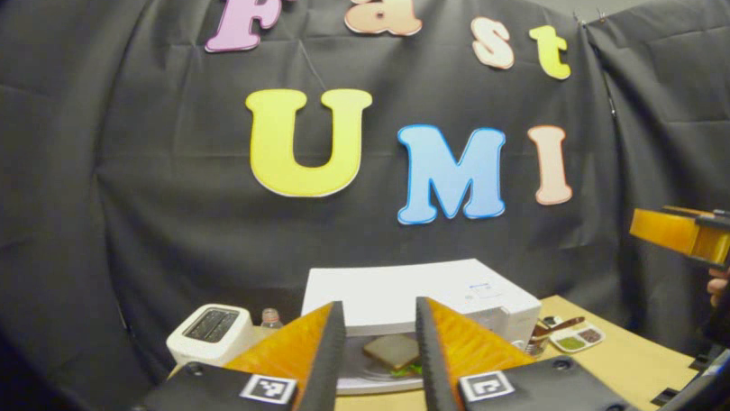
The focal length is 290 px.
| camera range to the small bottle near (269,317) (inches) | 20.5 |
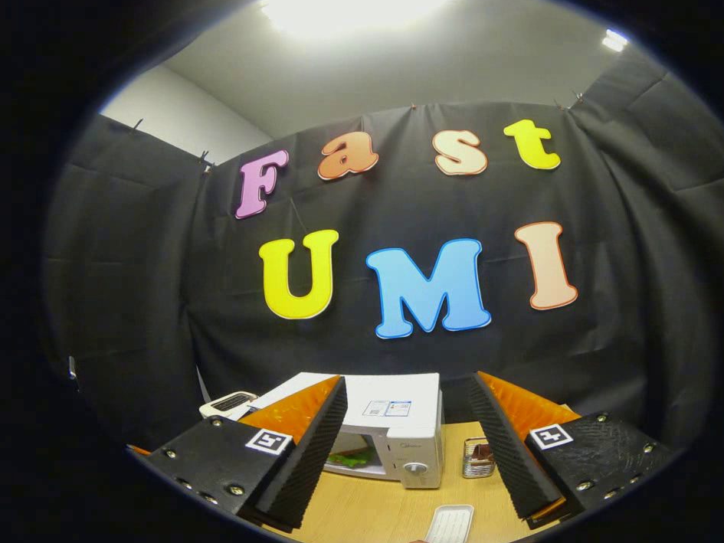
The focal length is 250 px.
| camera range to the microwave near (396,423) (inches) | 13.4 |
